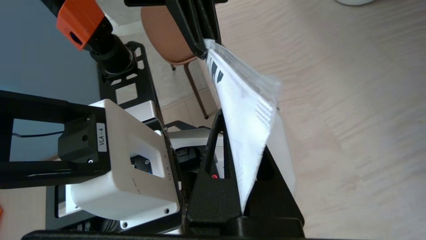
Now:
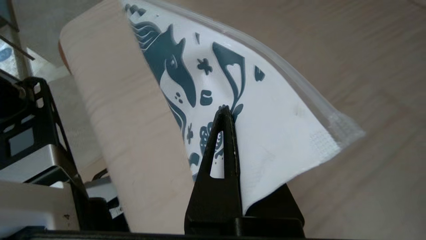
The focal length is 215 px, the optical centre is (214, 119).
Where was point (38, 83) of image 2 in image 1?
[138, 47]
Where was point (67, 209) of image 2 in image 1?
[164, 151]
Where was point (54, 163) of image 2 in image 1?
[153, 115]
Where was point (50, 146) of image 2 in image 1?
[150, 101]
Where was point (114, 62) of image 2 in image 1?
[240, 55]
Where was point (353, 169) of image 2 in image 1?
[411, 164]
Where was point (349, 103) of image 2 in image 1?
[418, 122]
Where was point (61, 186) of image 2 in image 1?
[159, 133]
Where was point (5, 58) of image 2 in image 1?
hidden
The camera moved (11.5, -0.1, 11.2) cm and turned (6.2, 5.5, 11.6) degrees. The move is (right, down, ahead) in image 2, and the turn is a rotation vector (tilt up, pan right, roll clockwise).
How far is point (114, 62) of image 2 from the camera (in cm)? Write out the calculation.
Same point in image 1: (240, 55)
Lens distortion: small
Corrected for the turn = (240, 55) rotated by (-6.2, -5.5, -11.6) degrees = (208, 78)
Shift in x = 208 − 114 = 94 px
Pixels from centre = 208 − 214 = -6 px
Depth = (focal length × move right − pixels from centre × move ahead) / shift = (215 × 11.5 − (-6) × 11.2) / 94 = (2472.5 − (-67.2)) / 94 = 2539.7 / 94 = 27.0 cm
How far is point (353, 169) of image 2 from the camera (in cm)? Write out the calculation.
Same point in image 1: (411, 164)
Lens distortion: small
Corrected for the turn = (411, 164) rotated by (-6.2, -5.5, -11.6) degrees = (386, 148)
Shift in x = 386 − 353 = 33 px
Pixels from centre = 386 − 214 = 172 px
Depth = (focal length × move right − pixels from centre × move ahead) / shift = (215 × 11.5 − 172 × 11.2) / 33 = (2472.5 − 1926.4) / 33 = 546.1 / 33 = 16.5 cm
